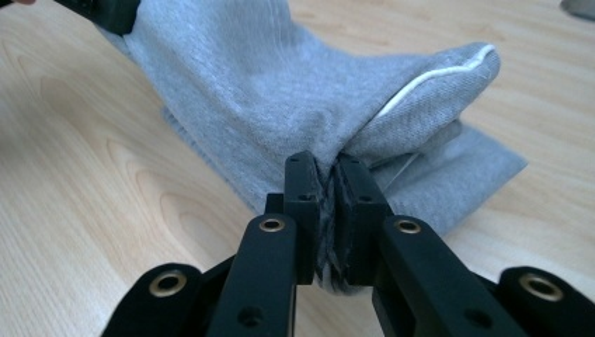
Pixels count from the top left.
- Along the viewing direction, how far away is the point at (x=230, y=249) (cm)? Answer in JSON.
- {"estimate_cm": 17.4}
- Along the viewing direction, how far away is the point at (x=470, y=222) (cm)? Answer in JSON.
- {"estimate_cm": 17.1}
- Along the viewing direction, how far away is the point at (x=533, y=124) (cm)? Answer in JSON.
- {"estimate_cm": 20.8}
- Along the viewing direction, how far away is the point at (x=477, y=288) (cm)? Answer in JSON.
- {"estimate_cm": 5.3}
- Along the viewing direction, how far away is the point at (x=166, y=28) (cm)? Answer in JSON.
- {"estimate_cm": 13.8}
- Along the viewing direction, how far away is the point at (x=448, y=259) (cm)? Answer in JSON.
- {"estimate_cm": 6.1}
